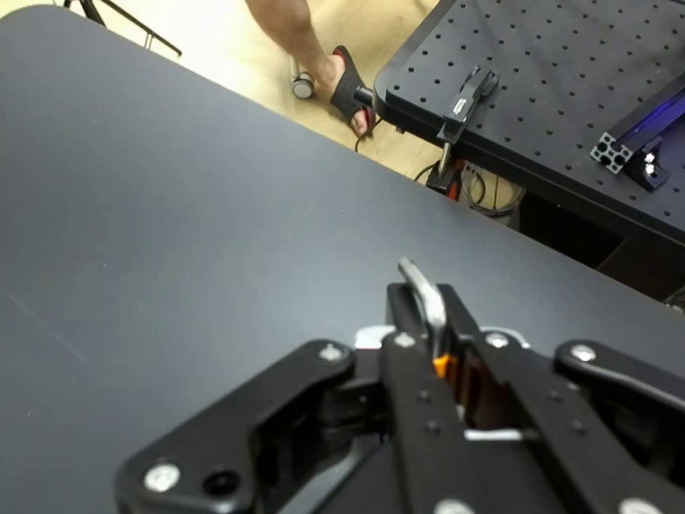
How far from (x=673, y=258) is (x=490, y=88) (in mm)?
230

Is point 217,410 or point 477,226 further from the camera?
point 477,226

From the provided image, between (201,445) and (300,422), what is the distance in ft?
0.092

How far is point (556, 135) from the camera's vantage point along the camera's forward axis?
1.646ft

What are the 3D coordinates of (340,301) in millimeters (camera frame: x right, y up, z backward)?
(-2, -38, -449)

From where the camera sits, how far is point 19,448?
384mm

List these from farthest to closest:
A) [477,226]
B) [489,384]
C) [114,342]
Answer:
[477,226] > [114,342] > [489,384]

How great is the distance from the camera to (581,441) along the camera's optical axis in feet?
0.283

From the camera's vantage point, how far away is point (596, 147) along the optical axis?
48.3 centimetres

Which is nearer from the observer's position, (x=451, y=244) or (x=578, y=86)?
(x=451, y=244)

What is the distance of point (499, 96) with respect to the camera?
0.522m

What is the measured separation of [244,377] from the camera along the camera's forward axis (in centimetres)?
41.5

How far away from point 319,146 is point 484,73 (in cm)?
17.5

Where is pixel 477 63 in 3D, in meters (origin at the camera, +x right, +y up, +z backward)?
(0.138, 0.198, -0.541)

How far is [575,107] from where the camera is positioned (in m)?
0.519

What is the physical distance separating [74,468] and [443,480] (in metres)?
0.391

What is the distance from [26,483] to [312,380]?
0.372m

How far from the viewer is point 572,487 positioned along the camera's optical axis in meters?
0.078

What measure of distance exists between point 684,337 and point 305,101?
1.312m

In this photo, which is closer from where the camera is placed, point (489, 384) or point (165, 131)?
point (489, 384)

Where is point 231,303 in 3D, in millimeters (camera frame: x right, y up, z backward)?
(-95, -40, -445)

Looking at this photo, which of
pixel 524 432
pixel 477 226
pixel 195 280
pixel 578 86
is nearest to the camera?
pixel 524 432

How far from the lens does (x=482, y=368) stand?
0.395ft
